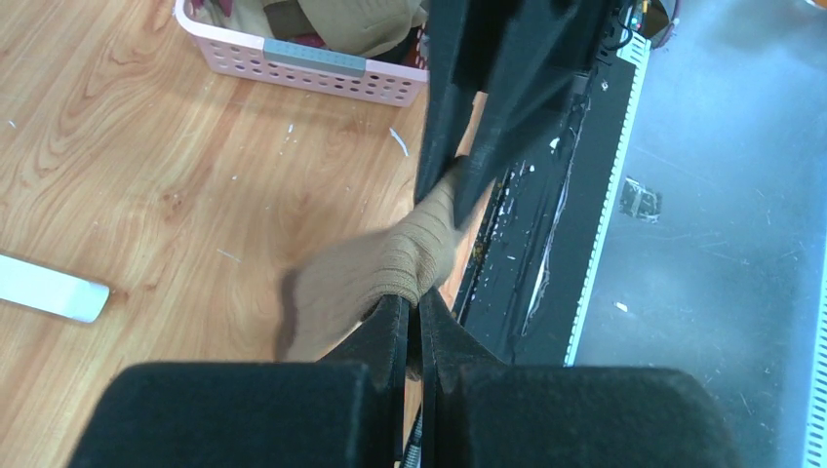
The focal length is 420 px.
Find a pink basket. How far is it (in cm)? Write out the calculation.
Pixel: (245, 56)
Opposite edges: (187, 31), (413, 98)
Apparent size = √((413 - 187)² + (98 - 31)²) = 236 px
Physical size ≈ 19.4 cm
Distance from the camera = focal length · physical size / apparent size = 420 · 19.4 / 236 = 34.5 cm
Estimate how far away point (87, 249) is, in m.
0.342
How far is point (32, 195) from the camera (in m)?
0.337
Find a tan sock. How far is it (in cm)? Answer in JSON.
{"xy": [394, 260], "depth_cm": 12.6}
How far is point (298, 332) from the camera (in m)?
0.370
